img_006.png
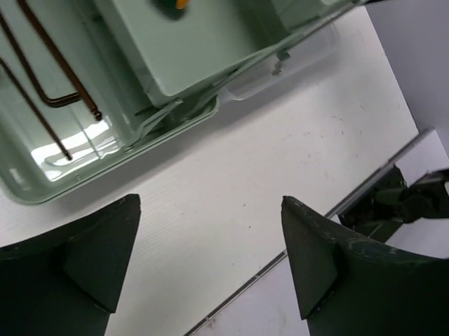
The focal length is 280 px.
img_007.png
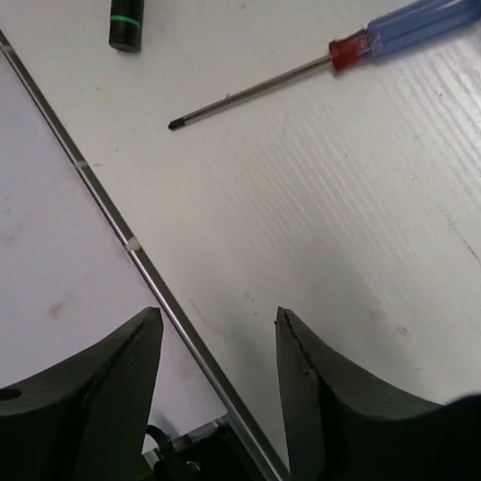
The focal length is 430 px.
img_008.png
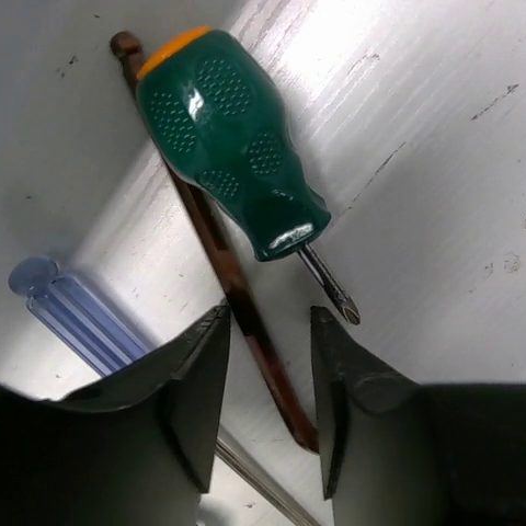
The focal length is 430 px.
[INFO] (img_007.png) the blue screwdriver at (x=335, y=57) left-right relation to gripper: right
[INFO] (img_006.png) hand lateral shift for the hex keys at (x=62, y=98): left by 7 inches
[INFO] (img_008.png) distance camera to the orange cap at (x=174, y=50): 4 inches
